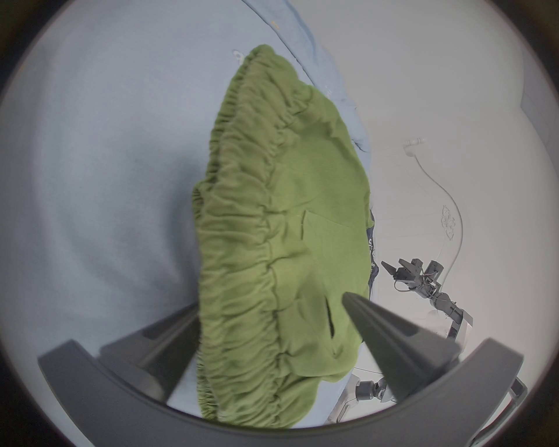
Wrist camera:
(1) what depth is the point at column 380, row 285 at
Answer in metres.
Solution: ~0.826 m
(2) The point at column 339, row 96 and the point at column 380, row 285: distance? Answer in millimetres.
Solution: ~1046 mm
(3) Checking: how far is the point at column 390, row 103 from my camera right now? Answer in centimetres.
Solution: ~102.6 cm
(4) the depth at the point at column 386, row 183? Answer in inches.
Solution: ~38.8 in
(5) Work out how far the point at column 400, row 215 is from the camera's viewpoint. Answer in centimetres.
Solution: ~86.6 cm
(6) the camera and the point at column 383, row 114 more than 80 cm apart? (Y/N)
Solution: Y
